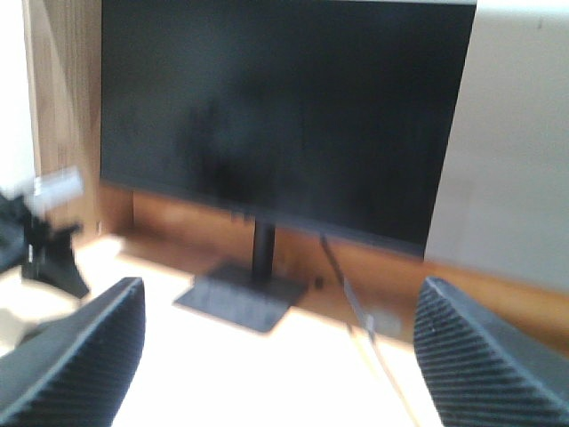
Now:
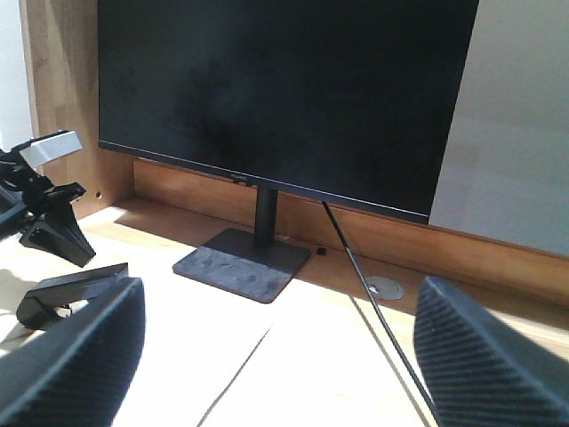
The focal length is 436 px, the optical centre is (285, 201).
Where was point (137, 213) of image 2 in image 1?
[136, 244]
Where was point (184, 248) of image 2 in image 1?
[183, 282]
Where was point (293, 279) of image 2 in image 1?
[291, 310]
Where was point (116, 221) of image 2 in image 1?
[115, 253]
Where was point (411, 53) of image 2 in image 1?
[402, 95]
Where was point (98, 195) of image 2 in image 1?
[98, 229]
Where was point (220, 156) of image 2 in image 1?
[218, 191]
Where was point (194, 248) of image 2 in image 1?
[192, 281]
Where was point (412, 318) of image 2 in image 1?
[411, 352]
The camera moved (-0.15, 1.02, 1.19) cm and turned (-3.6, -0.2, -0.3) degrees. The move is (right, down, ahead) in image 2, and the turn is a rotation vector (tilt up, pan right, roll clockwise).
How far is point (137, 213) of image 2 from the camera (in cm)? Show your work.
In image 1: (136, 244)
Lens distortion: small
Without the rotation = (136, 244) rotated by (3.6, 0.2, 0.3) degrees = (138, 216)
Shift in y = 216 − 213 = 3 px, too small to triangulate
Estimated depth ≈ 86.1 cm
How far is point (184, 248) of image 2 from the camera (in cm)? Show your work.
In image 1: (183, 282)
Lens distortion: small
Without the rotation = (183, 282) rotated by (3.6, 0.2, 0.3) degrees = (185, 253)
Shift in y = 253 − 248 = 5 px, too small to triangulate
Estimated depth ≈ 74.2 cm
